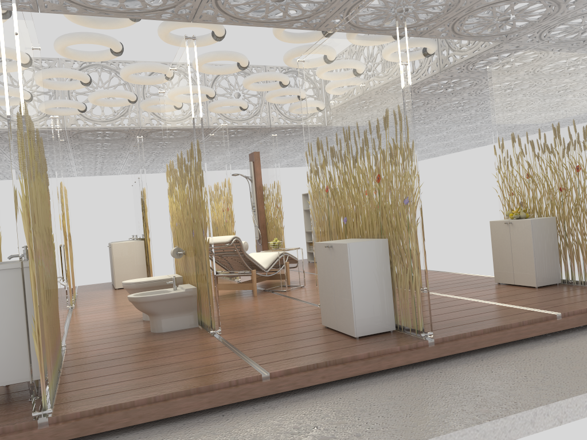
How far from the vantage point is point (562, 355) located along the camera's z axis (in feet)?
11.6

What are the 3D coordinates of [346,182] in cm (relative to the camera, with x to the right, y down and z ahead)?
(47, -33, 452)

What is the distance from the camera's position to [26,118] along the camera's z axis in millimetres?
2742

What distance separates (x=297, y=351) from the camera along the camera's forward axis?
143 inches

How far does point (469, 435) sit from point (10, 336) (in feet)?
8.50

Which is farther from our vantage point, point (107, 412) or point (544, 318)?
point (544, 318)

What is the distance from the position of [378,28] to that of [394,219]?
1454mm

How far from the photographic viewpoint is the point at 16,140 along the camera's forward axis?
2713 mm

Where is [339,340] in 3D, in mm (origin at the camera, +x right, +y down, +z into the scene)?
(350, 910, 3854)

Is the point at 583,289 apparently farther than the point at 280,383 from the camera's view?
Yes

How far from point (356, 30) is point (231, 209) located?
15.3 feet

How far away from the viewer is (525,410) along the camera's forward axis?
2673 mm

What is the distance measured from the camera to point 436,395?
2991mm

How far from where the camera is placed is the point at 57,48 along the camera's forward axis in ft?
18.1

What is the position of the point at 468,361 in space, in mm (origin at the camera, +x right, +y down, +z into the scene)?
(1231, 1000, 3585)

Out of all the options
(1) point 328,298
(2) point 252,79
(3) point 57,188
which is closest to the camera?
(1) point 328,298

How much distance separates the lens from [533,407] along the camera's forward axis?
2.70 metres

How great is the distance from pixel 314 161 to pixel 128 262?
5.03 metres

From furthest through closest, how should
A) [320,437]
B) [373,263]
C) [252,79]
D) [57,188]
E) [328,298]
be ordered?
1. [252,79]
2. [57,188]
3. [328,298]
4. [373,263]
5. [320,437]

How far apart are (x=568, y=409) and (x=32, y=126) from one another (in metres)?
3.46

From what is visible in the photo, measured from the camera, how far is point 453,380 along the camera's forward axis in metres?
3.22

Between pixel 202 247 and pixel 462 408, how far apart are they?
2.52m

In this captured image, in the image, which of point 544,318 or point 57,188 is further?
point 57,188
